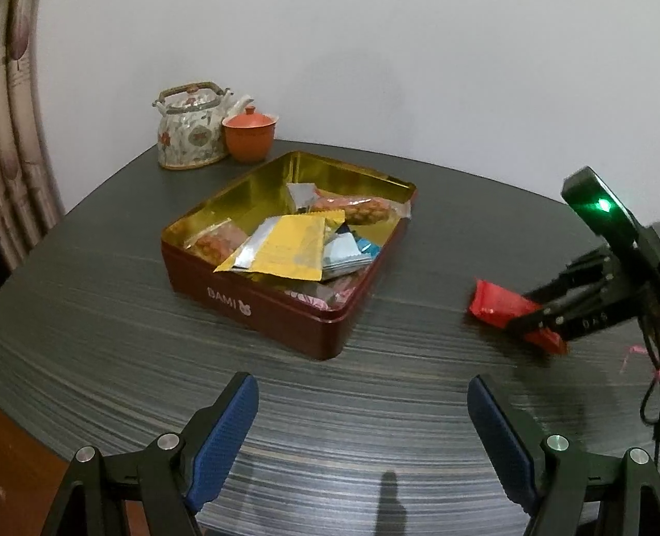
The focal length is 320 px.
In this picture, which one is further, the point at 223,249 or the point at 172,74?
the point at 172,74

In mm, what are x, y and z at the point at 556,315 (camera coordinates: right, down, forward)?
(167, 33, 190)

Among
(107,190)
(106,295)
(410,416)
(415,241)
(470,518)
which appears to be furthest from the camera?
(107,190)

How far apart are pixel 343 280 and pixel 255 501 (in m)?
0.17

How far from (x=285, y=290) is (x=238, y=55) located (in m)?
0.52

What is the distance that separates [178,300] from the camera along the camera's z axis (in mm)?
266

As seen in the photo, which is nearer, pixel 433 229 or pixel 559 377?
pixel 559 377

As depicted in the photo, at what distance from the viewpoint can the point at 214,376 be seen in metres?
0.21

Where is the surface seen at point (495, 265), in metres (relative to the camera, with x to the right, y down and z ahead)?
(0.200, -0.005, 0.351)

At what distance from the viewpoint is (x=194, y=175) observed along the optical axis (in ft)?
1.49

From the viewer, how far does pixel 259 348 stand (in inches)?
9.38

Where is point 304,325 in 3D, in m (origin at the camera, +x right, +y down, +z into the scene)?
(-0.018, 0.040, 0.220)

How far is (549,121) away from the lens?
47.1cm

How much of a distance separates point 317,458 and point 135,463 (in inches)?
5.58

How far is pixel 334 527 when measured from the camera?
0.14m

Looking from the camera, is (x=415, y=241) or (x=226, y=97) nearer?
(x=415, y=241)

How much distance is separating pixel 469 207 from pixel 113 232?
1.677ft

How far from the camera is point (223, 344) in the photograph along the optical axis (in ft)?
0.78

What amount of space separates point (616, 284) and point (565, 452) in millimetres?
178

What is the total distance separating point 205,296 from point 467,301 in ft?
0.82

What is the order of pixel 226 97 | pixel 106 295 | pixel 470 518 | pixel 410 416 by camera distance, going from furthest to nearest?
pixel 226 97 → pixel 106 295 → pixel 410 416 → pixel 470 518

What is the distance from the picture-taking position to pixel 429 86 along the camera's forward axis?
48.9cm

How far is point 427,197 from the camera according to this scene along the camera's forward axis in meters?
0.47
